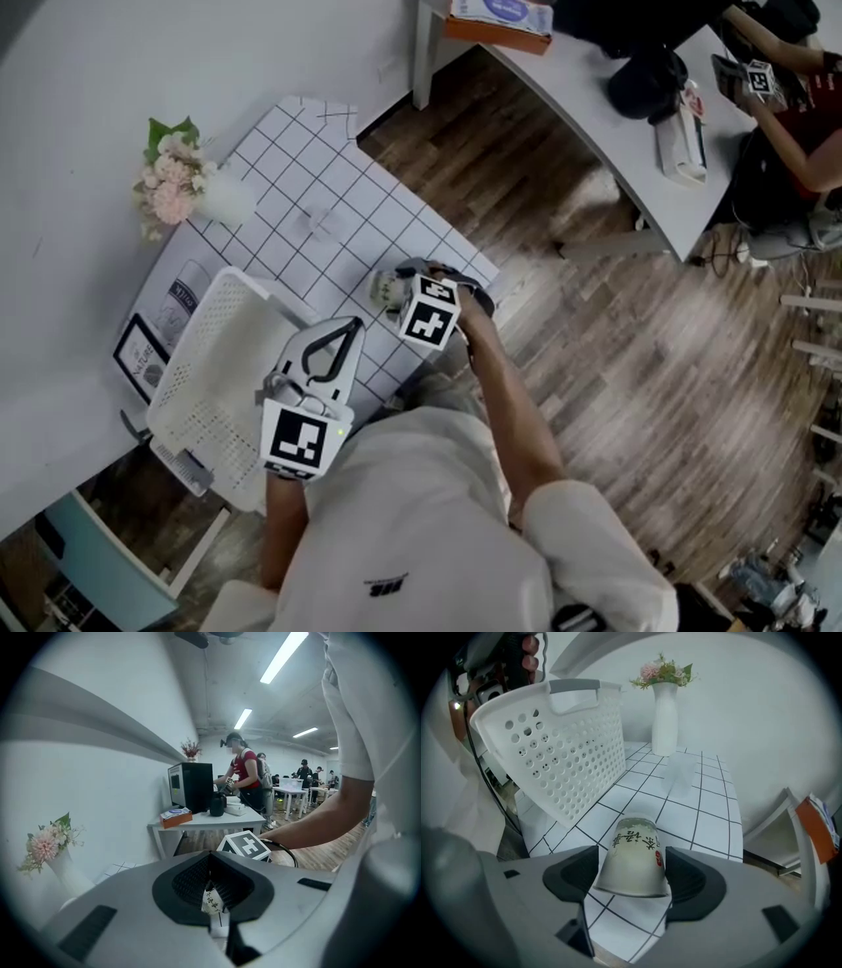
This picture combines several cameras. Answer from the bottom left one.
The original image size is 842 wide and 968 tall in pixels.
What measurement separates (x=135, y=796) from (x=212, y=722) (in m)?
3.744

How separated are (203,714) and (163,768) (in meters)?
2.700

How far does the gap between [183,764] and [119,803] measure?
0.566 meters

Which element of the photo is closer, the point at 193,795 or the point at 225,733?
the point at 193,795

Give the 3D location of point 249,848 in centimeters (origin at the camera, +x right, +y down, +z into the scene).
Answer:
(6.7, 8.4, 15.4)

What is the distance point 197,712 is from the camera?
2.394 m

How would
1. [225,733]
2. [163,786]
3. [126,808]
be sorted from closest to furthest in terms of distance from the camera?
[126,808] → [163,786] → [225,733]

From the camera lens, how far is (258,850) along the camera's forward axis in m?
0.153

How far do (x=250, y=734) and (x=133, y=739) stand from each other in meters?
4.265

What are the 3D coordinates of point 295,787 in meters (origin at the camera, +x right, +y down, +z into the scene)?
(1.977, -0.288, 1.918)

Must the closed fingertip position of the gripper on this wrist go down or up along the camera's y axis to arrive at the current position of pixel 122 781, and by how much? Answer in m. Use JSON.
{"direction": "up", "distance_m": 0.174}

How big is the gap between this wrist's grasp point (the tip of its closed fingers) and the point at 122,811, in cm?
71.6

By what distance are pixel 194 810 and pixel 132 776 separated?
2.057 feet

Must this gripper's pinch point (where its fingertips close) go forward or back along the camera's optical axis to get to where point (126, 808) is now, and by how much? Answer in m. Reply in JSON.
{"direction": "forward", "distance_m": 0.455}

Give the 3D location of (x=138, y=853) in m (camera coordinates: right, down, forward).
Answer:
(-0.567, 0.418, 0.619)

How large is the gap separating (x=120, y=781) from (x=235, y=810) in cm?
94.2

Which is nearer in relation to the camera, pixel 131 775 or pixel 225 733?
pixel 131 775

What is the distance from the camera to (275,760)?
3964mm

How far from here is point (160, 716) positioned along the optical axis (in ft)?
2.308

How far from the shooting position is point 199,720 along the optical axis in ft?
9.255

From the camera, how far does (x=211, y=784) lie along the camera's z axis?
1.035m

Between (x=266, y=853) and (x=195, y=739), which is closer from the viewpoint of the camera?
(x=266, y=853)

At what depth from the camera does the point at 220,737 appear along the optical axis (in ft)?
12.882

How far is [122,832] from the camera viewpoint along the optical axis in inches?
19.72

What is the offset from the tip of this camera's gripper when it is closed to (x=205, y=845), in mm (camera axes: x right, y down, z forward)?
(-104, 713, 1470)

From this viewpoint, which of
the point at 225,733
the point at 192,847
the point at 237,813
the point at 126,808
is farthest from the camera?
the point at 225,733

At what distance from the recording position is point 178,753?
4.427ft
